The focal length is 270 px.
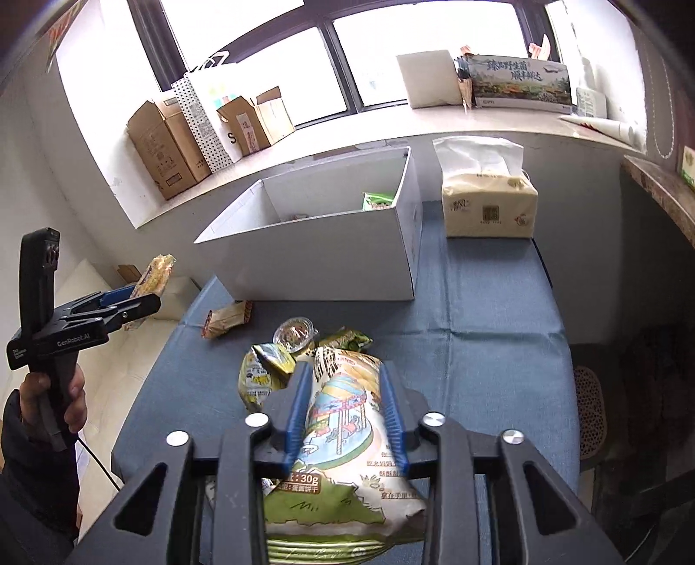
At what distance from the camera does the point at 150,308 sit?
0.635 feet

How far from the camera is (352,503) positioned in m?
0.06

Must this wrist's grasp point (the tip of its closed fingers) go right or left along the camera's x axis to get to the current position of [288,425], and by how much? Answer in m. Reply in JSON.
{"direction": "left", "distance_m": 0.018}

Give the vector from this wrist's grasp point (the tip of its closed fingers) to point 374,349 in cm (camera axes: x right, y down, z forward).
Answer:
(3.2, 1.3, 14.4)

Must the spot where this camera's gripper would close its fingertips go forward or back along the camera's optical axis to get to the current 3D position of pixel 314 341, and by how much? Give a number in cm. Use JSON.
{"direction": "forward", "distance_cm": 14.2}

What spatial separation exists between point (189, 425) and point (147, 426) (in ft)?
0.32

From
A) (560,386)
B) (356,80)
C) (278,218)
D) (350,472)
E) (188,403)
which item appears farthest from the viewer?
(356,80)

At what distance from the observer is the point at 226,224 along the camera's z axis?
393 mm

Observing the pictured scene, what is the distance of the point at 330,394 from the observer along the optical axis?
0.11 metres

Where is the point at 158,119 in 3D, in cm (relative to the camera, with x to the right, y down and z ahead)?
(-61.2, -60.4, 57.2)

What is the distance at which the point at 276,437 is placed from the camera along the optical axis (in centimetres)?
7.2

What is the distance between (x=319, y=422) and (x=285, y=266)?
0.25m

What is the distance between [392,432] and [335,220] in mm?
209

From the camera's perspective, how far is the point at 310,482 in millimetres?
66

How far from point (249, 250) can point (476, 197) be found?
0.974 ft

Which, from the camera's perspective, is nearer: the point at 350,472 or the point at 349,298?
the point at 350,472

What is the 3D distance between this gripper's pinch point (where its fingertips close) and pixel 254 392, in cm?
10.9

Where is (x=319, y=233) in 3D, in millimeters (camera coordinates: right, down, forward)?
(-24, -68, 265)

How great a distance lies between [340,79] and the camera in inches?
27.94

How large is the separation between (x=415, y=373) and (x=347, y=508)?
192 millimetres

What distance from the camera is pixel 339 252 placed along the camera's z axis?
0.28 metres

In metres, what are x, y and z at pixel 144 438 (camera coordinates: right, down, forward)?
(-0.283, 0.197, 0.265)

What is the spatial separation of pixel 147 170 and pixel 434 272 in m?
1.08

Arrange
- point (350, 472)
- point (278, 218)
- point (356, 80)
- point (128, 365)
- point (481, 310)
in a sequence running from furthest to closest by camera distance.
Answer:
point (128, 365) > point (356, 80) > point (278, 218) > point (481, 310) > point (350, 472)

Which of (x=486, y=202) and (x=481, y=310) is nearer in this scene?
(x=481, y=310)

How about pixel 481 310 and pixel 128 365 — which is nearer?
pixel 481 310

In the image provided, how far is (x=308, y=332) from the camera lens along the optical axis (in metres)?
0.28
